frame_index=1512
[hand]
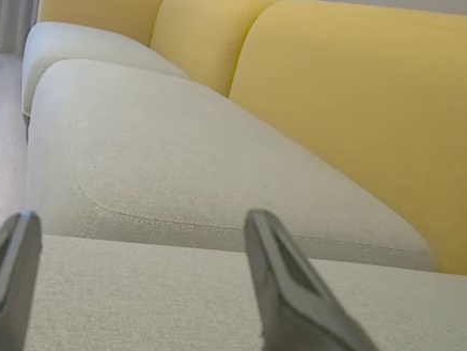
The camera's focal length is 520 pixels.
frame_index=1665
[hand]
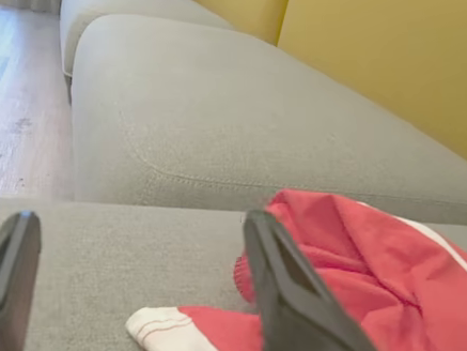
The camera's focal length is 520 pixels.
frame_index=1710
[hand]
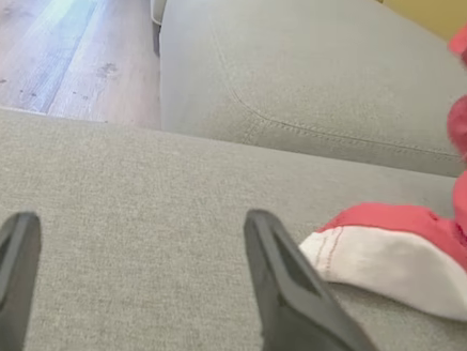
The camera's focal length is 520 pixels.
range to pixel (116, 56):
65 inches.
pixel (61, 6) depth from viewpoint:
80 inches.
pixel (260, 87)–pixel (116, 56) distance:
44 inches.
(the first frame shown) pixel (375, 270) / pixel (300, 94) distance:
33 inches.
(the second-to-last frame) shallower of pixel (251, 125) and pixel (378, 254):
Pixel (378, 254).
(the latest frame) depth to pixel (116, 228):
10 inches.
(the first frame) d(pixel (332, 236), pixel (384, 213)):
7 inches.
